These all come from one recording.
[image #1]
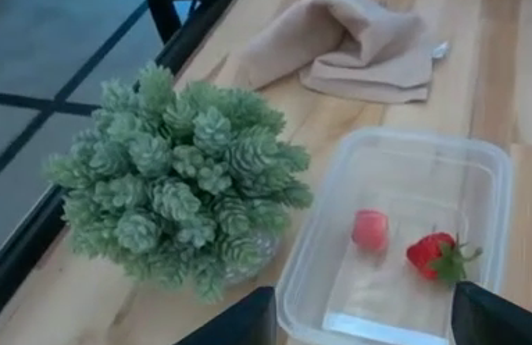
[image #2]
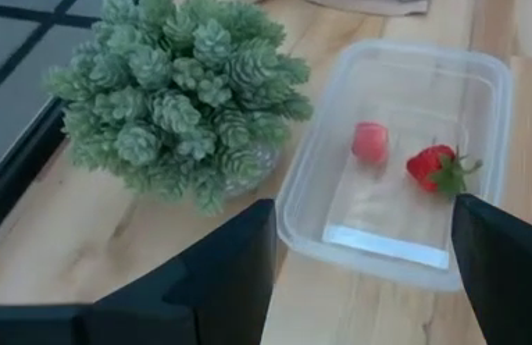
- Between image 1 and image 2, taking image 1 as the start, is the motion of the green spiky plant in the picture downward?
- No.
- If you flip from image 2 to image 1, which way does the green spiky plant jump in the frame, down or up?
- Down.
